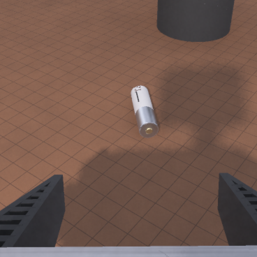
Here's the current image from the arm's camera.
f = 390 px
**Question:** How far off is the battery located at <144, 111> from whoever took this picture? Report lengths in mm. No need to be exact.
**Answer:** 288 millimetres

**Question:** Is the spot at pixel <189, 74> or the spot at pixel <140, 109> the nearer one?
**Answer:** the spot at pixel <140, 109>

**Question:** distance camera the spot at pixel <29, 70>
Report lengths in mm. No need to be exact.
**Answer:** 365 millimetres

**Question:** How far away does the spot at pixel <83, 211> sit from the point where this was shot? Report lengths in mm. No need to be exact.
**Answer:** 233 millimetres

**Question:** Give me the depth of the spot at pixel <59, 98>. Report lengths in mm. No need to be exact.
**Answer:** 329 millimetres

